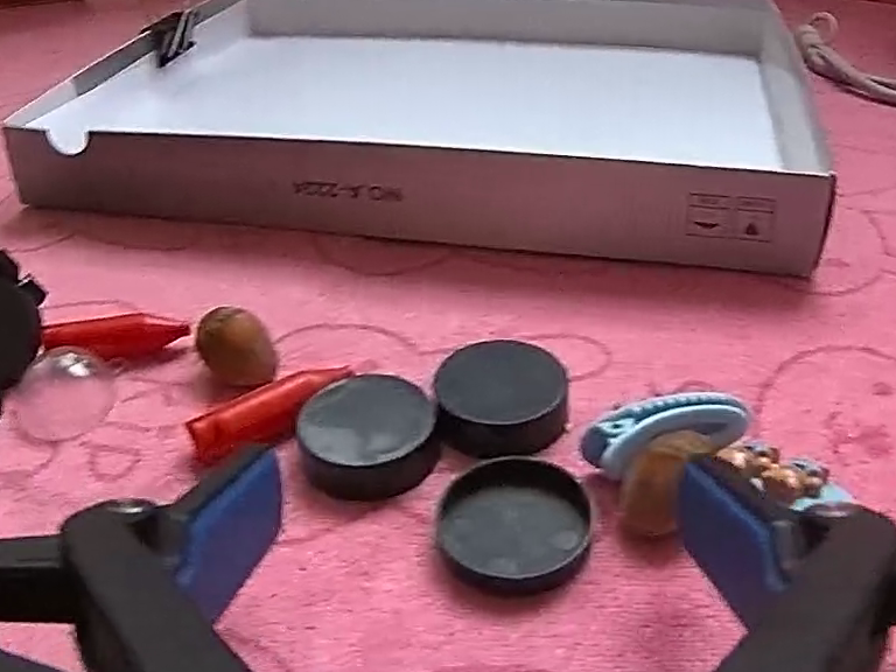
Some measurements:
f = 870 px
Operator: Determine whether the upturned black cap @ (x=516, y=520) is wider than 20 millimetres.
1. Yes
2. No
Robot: 1. Yes
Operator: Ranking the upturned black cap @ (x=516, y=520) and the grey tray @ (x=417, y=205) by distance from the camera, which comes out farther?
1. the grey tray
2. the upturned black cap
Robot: 1. the grey tray
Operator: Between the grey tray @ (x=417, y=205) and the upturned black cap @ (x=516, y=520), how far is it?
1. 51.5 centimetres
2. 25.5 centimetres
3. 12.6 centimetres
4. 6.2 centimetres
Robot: 3. 12.6 centimetres
